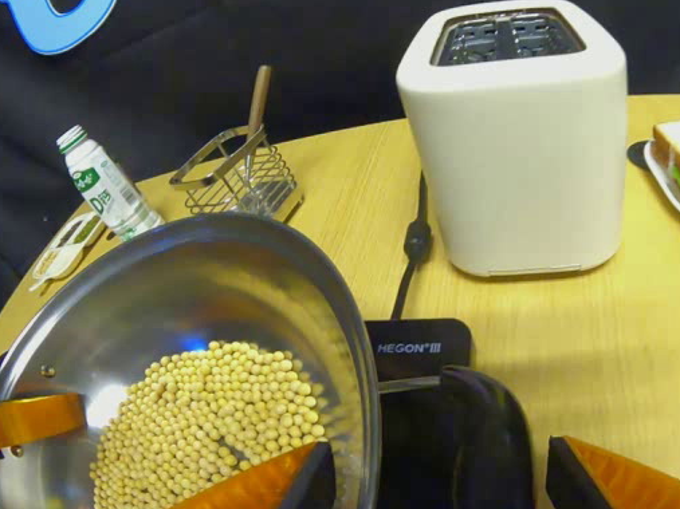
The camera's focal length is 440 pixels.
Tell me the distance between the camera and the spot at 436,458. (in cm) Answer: Approximately 16.1 centimeters.
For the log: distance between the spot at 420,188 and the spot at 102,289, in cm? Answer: Approximately 28.7 centimeters.
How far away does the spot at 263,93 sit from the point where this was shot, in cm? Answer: Approximately 40.9 centimeters.
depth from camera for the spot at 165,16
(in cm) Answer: Approximately 59.3 centimeters.
